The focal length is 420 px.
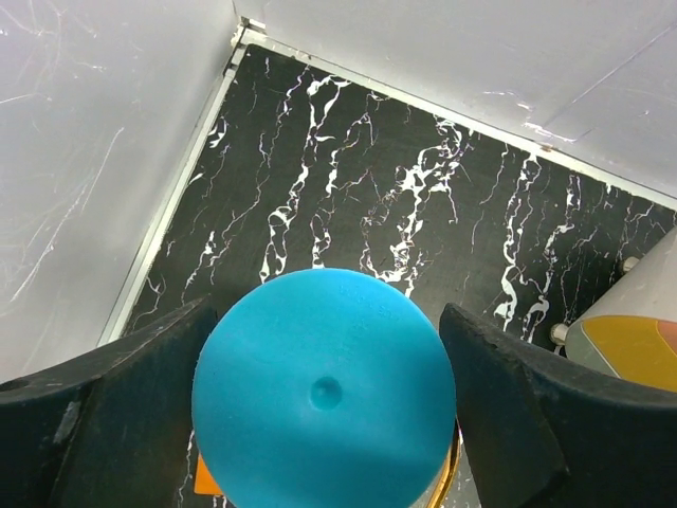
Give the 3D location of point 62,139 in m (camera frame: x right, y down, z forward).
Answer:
(-0.188, -0.083, 0.288)

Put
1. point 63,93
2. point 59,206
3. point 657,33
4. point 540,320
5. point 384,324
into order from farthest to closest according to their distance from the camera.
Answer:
1. point 540,320
2. point 657,33
3. point 59,206
4. point 63,93
5. point 384,324

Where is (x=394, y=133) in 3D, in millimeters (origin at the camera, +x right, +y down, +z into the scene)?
(76, -147, 497)

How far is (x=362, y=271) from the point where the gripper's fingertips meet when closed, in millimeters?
324

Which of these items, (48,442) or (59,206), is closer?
(48,442)

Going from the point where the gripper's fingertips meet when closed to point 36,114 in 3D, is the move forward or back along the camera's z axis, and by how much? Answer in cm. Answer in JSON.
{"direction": "forward", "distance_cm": 10.7}

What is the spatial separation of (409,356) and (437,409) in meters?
0.02

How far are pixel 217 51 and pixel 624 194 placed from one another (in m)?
0.53

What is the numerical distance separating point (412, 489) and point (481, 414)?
28mm

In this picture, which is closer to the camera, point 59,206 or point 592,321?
point 59,206

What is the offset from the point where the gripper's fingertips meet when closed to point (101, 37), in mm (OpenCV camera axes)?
(-159, -172, 137)

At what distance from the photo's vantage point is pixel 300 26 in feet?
1.58

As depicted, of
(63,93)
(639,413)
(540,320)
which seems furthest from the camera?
(540,320)

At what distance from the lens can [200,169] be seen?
1.540 feet

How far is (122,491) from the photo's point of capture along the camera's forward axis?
8.7 centimetres

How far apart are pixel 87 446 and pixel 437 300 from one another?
43.4 cm

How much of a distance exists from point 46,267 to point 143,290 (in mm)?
129

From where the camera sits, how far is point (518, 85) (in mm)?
453

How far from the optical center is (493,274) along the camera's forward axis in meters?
0.48

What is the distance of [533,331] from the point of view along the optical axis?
1.574 feet

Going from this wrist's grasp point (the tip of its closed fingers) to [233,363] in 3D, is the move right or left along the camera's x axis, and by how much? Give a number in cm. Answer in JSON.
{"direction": "left", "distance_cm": 2.5}

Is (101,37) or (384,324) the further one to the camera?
(101,37)

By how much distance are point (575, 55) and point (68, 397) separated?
479 millimetres

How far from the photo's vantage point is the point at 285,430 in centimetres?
11.0

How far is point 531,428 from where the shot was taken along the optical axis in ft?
0.27

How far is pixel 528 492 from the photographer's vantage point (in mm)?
83

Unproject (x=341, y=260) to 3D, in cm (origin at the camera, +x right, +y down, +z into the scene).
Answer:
(1.2, 0.5, 47.0)
